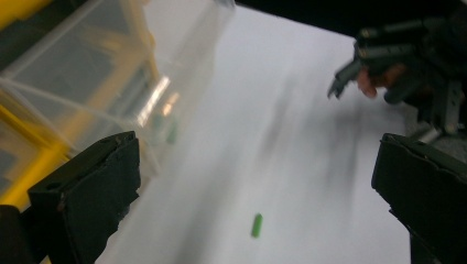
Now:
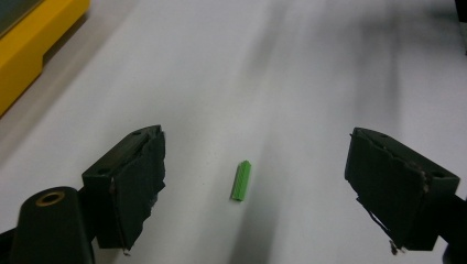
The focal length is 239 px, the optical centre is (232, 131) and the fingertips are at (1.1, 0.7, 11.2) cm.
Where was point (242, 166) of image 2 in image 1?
[257, 216]
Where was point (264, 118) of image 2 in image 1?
[270, 186]
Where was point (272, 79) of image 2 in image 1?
[275, 161]
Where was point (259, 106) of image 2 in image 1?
[267, 178]
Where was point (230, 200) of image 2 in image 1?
[250, 236]
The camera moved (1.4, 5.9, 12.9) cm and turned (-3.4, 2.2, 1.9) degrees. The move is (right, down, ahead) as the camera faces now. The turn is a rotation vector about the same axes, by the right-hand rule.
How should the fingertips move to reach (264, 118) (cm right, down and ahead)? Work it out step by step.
Match in image 1: (270, 186)
Lens distortion: small
With the camera's turn undone = (270, 186) rotated by (3.4, -2.2, -1.9) degrees = (262, 170)
Disparity in y = 170 - 118 = 52 px
Pixels from centre = 170 - 131 = 39 px
Depth = (focal length * move down - pixels from centre * move ahead) / disparity = (239 * 5.9 - 39 * 12.9) / 52 = (1410.1 - 503.1) / 52 = 907 / 52 = 17.4 cm
Right of the camera = (x - centre x) * depth / focal length = (264 - 232) * 17.4 / 239 = 2.3 cm
Down from the camera = (y - centre y) * depth / focal length = (118 - 131) * 17.4 / 239 = -0.9 cm
Offset = (right, down, depth) - fingertips = (2.3, -0.9, 17.4) - (1.1, 0.7, 11.2) = (1.2, -1.6, 6.2) cm
If I closed now, would that point be between the fingertips? no
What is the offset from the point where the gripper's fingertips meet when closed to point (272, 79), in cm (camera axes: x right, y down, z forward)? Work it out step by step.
Match in image 1: (275, 161)
Lens distortion: small
With the camera's turn undone = (275, 161) rotated by (3.4, -2.2, -1.9) degrees = (266, 145)
Disparity in y = 145 - 79 = 66 px
Pixels from centre = 145 - 131 = 14 px
Depth = (focal length * move down - pixels from centre * move ahead) / disparity = (239 * 5.9 - 14 * 12.9) / 66 = (1410.1 - 180.6) / 66 = 1229.5 / 66 = 18.6 cm
Right of the camera = (x - centre x) * depth / focal length = (272 - 232) * 18.6 / 239 = 3.1 cm
Down from the camera = (y - centre y) * depth / focal length = (79 - 131) * 18.6 / 239 = -4.0 cm
Offset = (right, down, depth) - fingertips = (3.1, -4.0, 18.6) - (1.1, 0.7, 11.2) = (2.0, -4.7, 7.4) cm
If I closed now, would that point be between the fingertips? no
